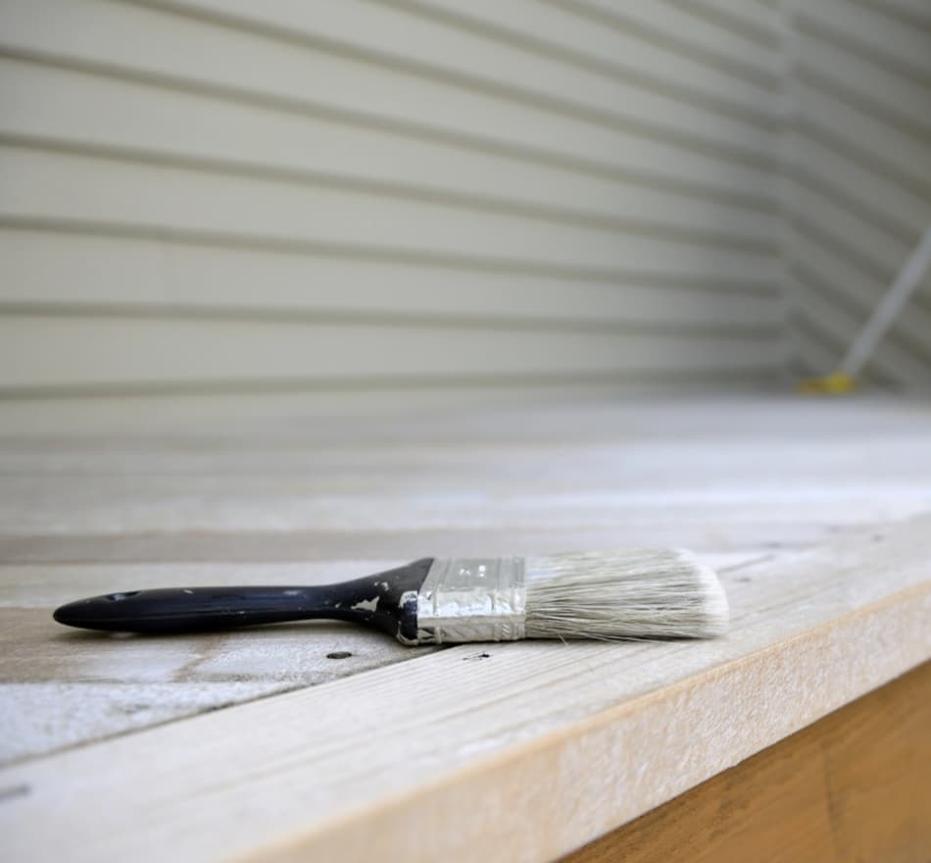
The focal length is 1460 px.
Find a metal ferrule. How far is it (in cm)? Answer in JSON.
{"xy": [472, 601], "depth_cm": 47.6}
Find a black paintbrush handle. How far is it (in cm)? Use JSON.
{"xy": [257, 605], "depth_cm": 49.5}
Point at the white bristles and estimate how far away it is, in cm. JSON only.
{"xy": [623, 595], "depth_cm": 47.6}
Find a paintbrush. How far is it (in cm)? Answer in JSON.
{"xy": [451, 602], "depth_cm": 47.5}
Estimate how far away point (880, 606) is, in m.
0.533
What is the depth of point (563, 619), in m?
0.474
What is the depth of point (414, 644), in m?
0.478
